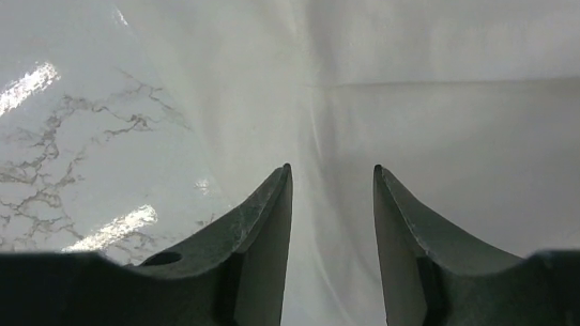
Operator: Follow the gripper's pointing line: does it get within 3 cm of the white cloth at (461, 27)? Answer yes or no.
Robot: No.
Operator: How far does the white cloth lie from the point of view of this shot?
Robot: 17.5 cm.
